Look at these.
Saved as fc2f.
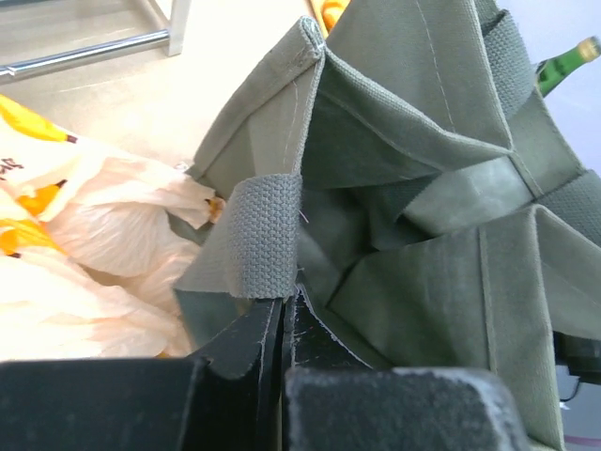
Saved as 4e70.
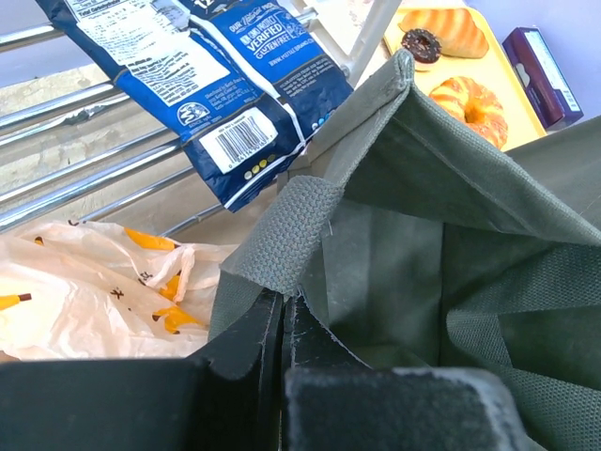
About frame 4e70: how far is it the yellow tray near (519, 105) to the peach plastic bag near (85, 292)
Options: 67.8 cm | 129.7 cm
67.8 cm
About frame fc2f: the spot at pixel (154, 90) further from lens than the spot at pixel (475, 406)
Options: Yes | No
Yes
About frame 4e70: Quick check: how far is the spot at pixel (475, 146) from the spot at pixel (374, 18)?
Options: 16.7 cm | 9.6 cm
16.7 cm
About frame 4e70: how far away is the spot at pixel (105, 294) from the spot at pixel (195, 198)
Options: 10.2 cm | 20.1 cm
20.1 cm
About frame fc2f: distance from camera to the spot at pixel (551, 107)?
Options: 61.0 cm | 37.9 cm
61.0 cm
